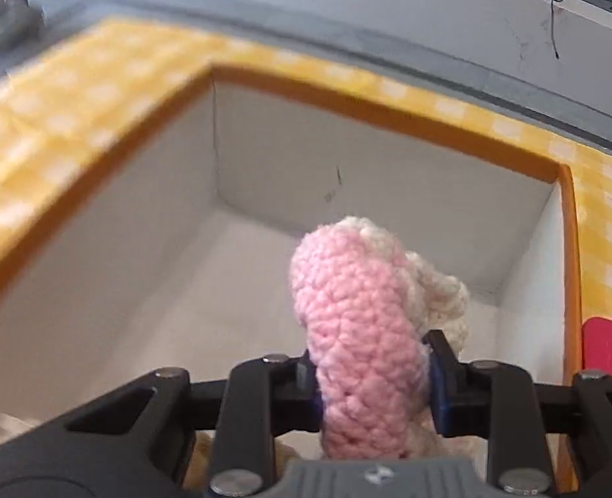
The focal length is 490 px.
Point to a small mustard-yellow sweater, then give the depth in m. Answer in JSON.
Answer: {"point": null, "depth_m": null}
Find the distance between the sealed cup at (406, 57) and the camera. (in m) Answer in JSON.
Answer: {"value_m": null}
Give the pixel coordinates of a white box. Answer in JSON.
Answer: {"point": [272, 150]}
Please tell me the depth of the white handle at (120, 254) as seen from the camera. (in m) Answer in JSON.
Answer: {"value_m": null}
